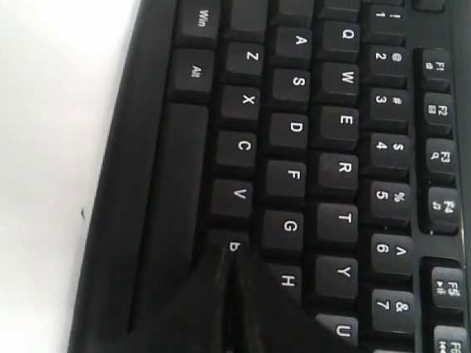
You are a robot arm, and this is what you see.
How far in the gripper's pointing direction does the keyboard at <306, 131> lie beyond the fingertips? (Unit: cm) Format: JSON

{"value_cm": 5.1}

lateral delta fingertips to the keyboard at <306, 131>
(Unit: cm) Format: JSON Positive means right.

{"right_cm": 3.0}

